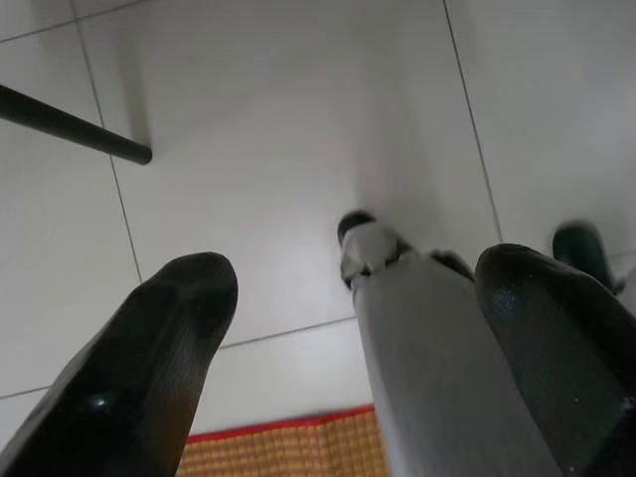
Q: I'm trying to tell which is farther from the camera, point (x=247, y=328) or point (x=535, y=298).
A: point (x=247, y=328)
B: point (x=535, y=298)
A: A
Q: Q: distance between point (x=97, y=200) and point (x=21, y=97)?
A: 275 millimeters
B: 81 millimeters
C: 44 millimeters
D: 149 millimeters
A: A
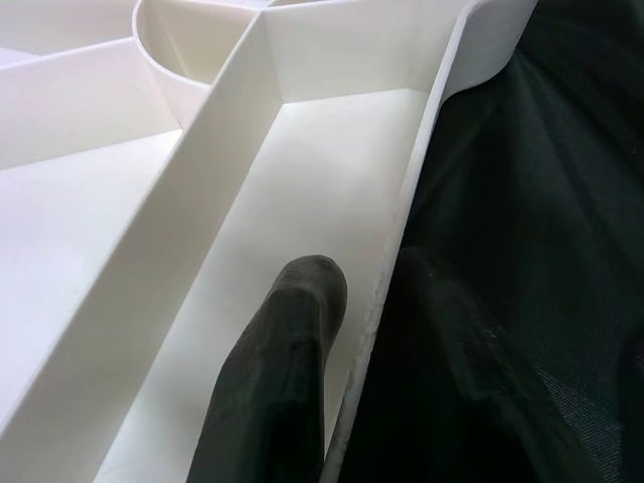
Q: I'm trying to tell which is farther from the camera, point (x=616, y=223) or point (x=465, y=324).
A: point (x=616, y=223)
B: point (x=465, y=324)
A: A
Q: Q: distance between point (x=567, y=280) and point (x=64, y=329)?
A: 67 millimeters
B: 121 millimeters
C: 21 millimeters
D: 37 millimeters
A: B
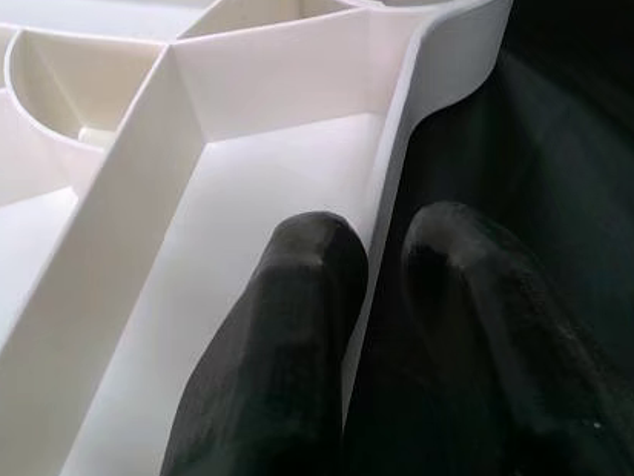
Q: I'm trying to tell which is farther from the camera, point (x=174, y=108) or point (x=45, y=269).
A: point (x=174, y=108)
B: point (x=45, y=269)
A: A
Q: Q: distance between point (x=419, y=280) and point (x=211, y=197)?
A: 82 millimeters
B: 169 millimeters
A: A
